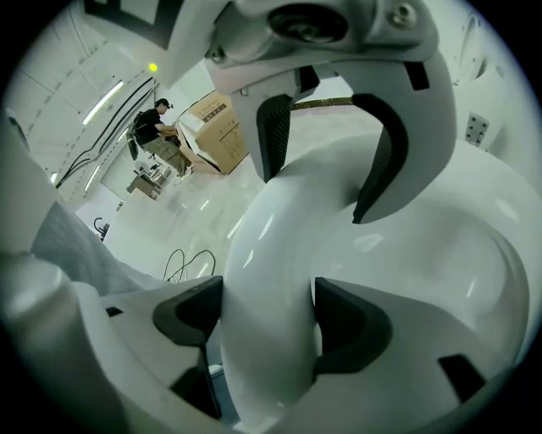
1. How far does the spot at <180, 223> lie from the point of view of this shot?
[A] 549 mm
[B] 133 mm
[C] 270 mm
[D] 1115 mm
[D]
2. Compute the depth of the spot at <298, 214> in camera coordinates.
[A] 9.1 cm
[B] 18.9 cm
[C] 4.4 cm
[A]
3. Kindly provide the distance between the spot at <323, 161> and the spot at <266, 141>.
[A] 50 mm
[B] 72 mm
[A]
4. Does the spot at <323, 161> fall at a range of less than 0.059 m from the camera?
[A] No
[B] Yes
[A]
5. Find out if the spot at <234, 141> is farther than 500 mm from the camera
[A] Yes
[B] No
[A]
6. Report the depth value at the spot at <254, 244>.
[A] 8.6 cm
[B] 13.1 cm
[A]
